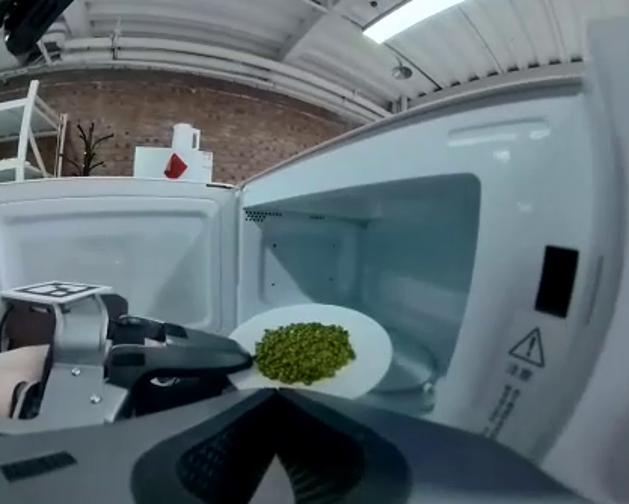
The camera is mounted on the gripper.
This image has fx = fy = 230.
Question: Tell me the distance from the viewpoint to point 223,251. Use feet. Number only.
Answer: 1.0

Question: Next, the distance between point 223,251 and point 145,163. Use feet. Number only.
Answer: 4.7

Question: Tell me how far it is between point 231,136 and point 329,85. Use feet. Number only.
Answer: 3.8

Question: What distance separates point 177,301 from point 210,148? Use feet. Number only.
Answer: 7.1

Question: Let me know the depth of point 145,163. Use feet. Number only.
Answer: 3.9

Question: Is it point 210,148 or point 177,301 that's farther from the camera?
Answer: point 210,148

Question: How much distance separates the camera from point 329,85? Use feet. Number only.
Answer: 7.1

